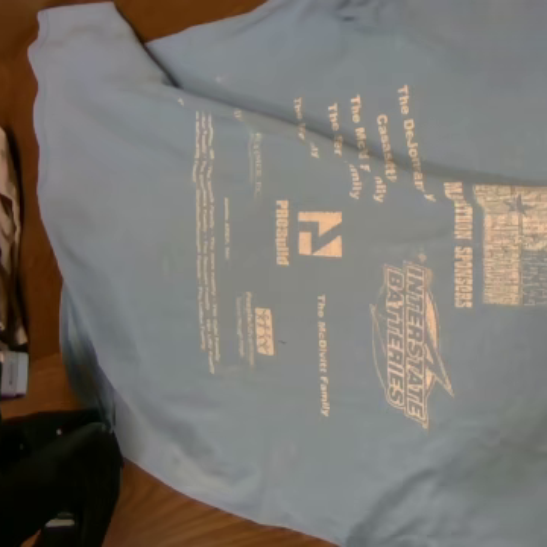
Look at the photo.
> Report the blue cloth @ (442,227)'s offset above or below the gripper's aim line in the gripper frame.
down by 0.049 m
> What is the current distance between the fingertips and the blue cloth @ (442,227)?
0.281 m
